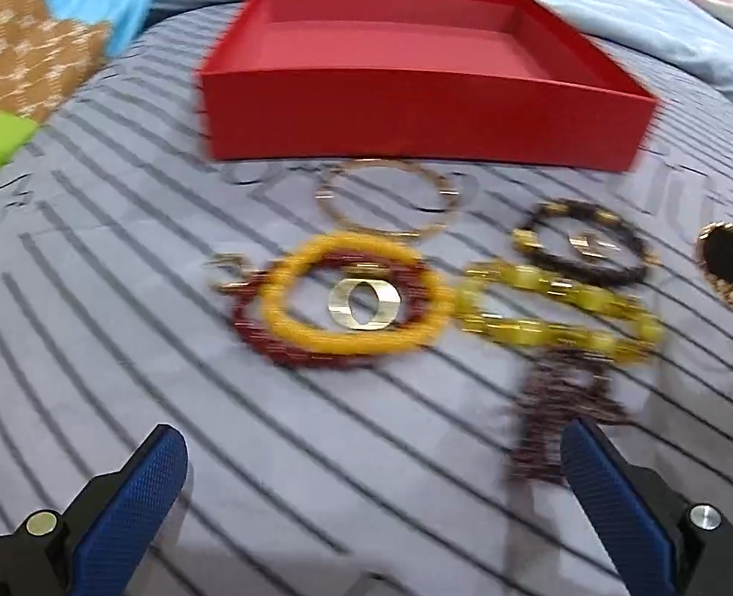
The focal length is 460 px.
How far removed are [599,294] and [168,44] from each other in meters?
0.382

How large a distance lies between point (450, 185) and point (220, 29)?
0.294 m

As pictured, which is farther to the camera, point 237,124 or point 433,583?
point 237,124

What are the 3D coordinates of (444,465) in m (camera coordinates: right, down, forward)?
(0.024, 0.051, 0.133)

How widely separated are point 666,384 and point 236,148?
223 mm

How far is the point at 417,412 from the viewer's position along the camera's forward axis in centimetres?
14.4

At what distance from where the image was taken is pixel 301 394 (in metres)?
0.146

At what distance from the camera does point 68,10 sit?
1.056 feet

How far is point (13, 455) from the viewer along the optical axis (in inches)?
4.68

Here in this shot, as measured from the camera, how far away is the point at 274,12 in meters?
0.351

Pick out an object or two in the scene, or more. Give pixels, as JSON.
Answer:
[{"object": "beaded bracelets", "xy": [347, 298]}]

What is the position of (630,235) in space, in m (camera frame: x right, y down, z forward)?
(0.131, -0.031, 0.200)

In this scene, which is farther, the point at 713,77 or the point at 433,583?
the point at 713,77

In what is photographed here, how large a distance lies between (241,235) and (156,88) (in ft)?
0.576

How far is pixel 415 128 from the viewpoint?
0.209 meters

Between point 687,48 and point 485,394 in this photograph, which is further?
point 687,48

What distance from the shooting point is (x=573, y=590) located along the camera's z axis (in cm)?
10.6

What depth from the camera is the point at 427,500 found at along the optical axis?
4.94 inches
